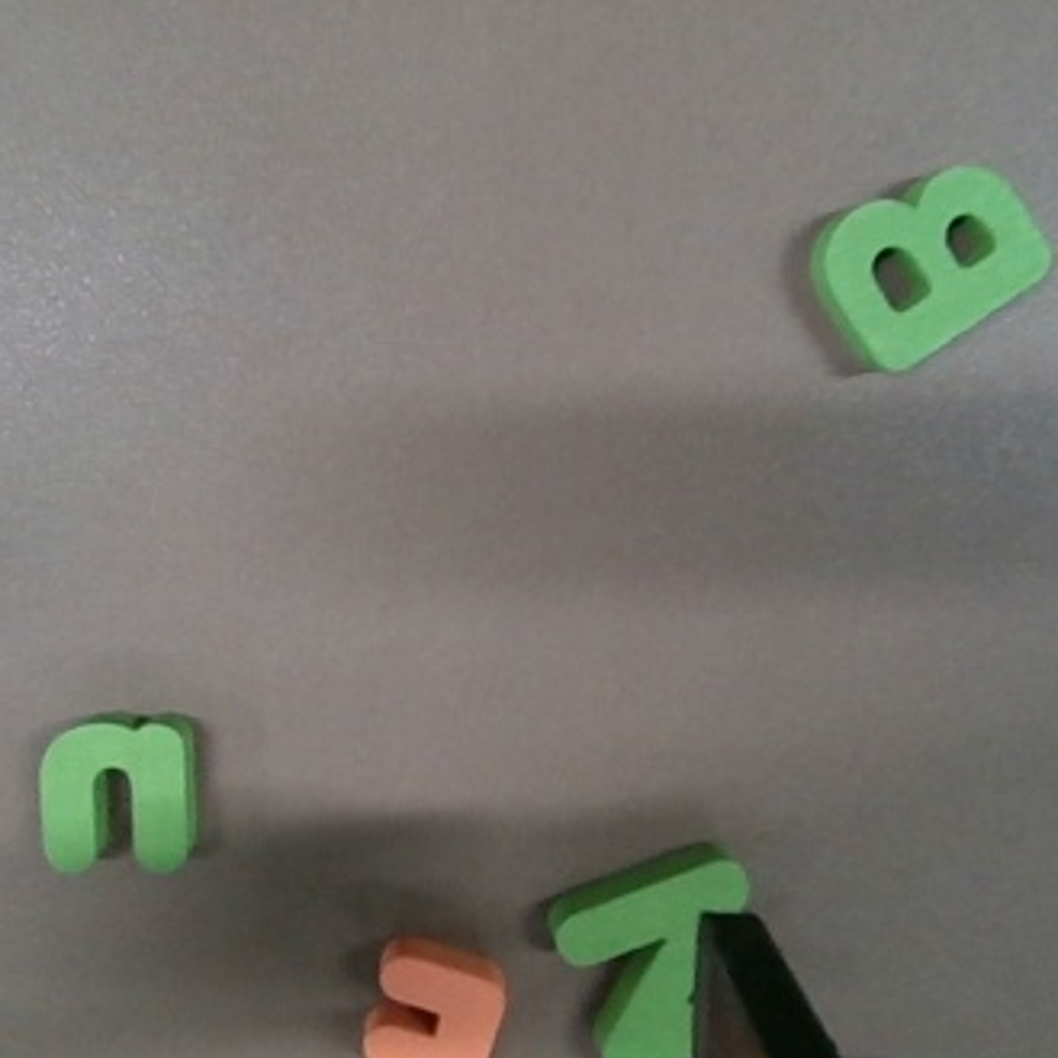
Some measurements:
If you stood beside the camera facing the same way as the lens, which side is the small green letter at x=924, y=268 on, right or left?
Right

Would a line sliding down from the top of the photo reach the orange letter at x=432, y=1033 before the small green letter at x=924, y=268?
No

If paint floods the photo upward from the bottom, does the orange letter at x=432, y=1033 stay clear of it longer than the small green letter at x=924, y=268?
No

